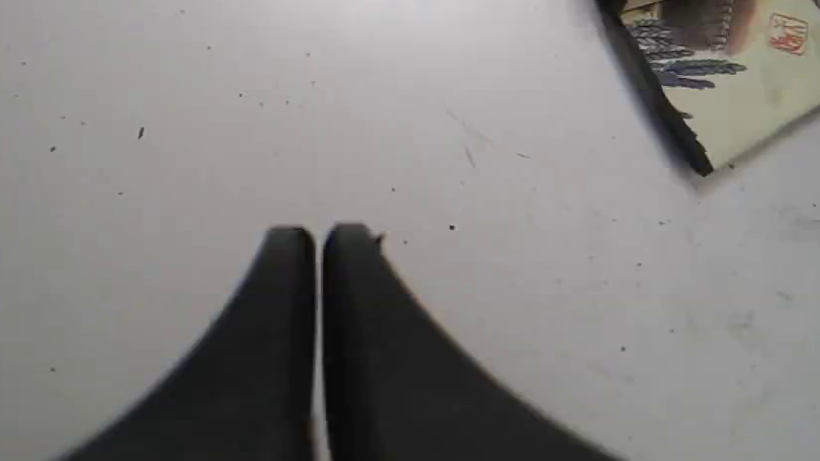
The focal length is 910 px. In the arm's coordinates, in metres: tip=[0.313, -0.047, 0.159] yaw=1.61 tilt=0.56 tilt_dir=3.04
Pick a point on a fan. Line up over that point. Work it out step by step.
Fan: pixel (754, 0)
Where the gripper would land: (276, 317)
Gap right in the image ~ 0.156 m
Gap up in the image ~ 0.102 m
Image right, in the arm's axes = (cos(yaw), sin(yaw)) = (cos(1.61), sin(1.61)) = (-0.039, 0.999)
Image up, in the arm's axes = (-sin(yaw), cos(yaw)) = (-0.999, -0.039)
Move = gap right * image right + gap up * image up = 0.156 * (-0.039, 0.999) + 0.102 * (-0.999, -0.039) = (-0.108, 0.152) m
Goal = tip + move = (0.313, -0.047) + (-0.108, 0.152) = (0.205, 0.105) m
Distance to move = sqrt((-0.108)**2 + 0.152**2) = 0.186 m
Lined up already (within 0.02 m)? 0.186 >= 0.02, so no
